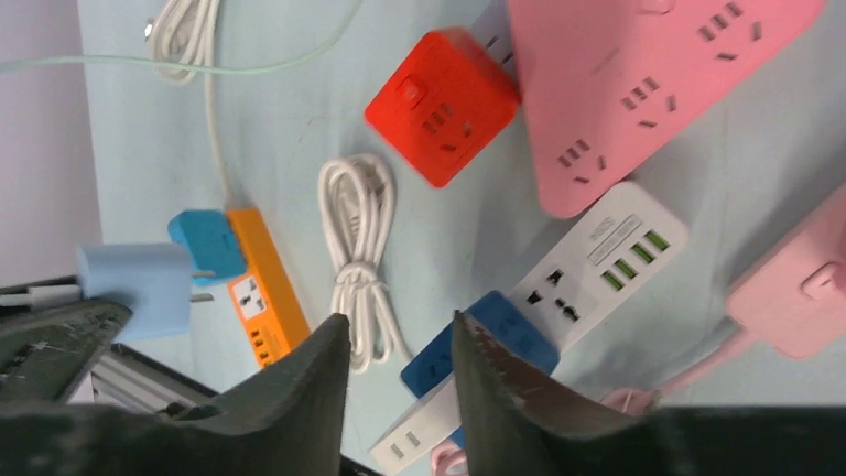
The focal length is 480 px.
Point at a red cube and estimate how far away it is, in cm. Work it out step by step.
Pixel: (441, 106)
Edges: (402, 62), (487, 145)
Size in the image = sqrt((487 - 402)^2 + (145 - 62)^2) = 119 px
Real size: about 5.9 cm
Depth = focal length * real size / size in the image = 480 * 5.9 / 119 = 23.8 cm
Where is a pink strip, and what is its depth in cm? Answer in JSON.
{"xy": [649, 88], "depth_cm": 23.3}
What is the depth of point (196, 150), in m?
0.482
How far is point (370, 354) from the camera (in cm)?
38.5
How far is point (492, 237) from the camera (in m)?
0.331
